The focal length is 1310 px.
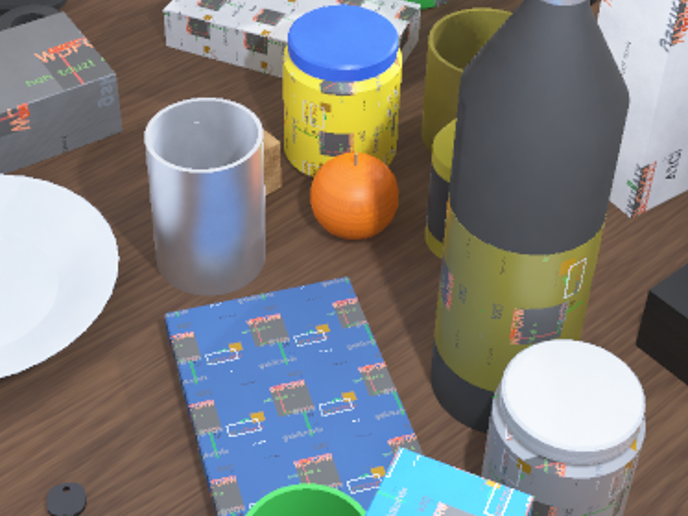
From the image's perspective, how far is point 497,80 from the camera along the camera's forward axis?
0.651 meters

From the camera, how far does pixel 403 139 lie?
101.0 centimetres

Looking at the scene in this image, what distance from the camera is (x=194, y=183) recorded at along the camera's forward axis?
0.816m

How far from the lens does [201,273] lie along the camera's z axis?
87.2cm

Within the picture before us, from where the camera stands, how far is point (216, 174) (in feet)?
2.665

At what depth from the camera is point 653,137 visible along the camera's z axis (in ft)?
2.956

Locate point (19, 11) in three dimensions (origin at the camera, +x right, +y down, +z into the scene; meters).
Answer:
(-0.274, -0.207, 1.088)

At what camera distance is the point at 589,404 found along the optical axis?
0.701 meters

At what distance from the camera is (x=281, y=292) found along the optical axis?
87.0 centimetres

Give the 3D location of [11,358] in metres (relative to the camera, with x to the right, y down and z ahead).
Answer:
(-0.208, 0.063, 0.826)

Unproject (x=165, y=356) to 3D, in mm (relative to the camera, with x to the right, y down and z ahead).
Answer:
(-115, 63, 848)

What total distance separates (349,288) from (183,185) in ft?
0.444

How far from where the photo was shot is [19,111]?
0.940 meters
